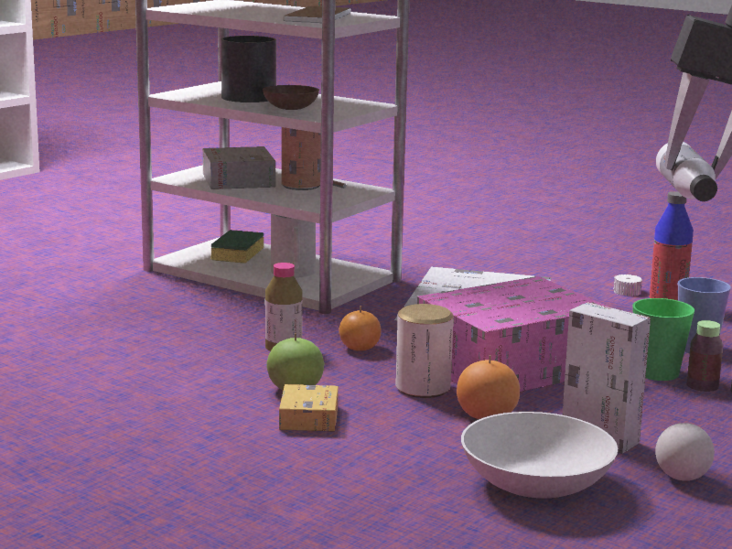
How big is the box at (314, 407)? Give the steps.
Real span ≈ 7.1 cm
Edge pixels: (280, 407), (337, 408)
Span in the image = √((337 - 280)² + (408 - 407)²) = 57 px
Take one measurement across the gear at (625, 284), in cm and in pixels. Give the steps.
Real span ≈ 4.5 cm
Edge pixels: (614, 284), (641, 286)
Span in the image = √((641 - 614)² + (286 - 284)²) = 27 px
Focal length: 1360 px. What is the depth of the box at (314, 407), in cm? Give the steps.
Distance = focal length · real span / span in the image = 1360 · 7.1 / 57 = 169.4 cm
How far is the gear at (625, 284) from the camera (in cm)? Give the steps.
Distance = focal length · real span / span in the image = 1360 · 4.5 / 27 = 226.7 cm
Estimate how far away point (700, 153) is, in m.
3.353
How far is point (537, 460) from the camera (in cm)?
161.9
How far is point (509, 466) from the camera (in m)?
1.604
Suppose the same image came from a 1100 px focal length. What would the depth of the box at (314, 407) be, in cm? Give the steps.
Distance = focal length · real span / span in the image = 1100 · 7.1 / 57 = 137.0 cm
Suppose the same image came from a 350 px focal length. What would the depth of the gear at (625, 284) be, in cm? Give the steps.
Distance = focal length · real span / span in the image = 350 · 4.5 / 27 = 58.3 cm
